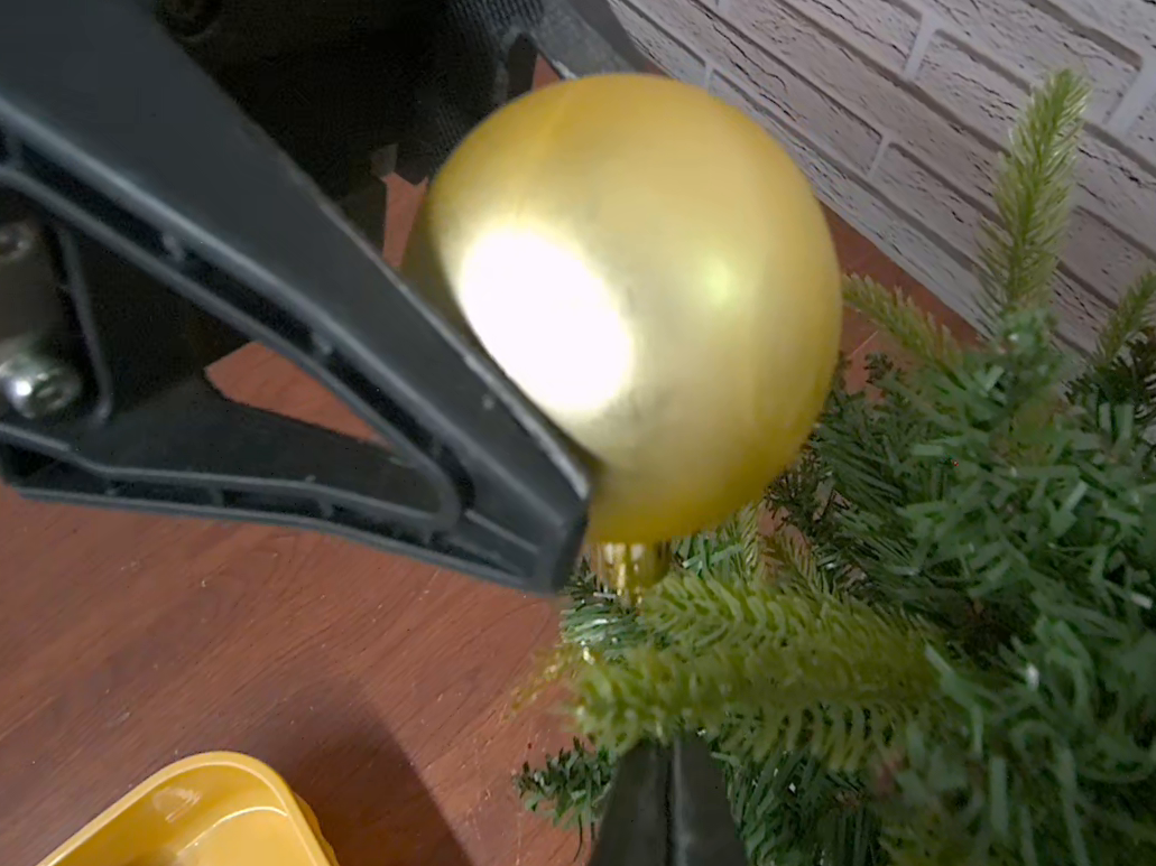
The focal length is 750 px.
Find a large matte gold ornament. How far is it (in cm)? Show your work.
Position in the image: (621, 241)
Edges: (521, 99), (776, 473)
Size in pixels = √((776 - 521)² + (473 - 99)²) = 453 px
Real size ≈ 5.4 cm
Depth = focal length × real size / size in pixels = 750 × 5.4 / 453 = 8.9 cm
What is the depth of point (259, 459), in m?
0.097
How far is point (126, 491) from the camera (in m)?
0.101
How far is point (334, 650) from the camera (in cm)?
44.4
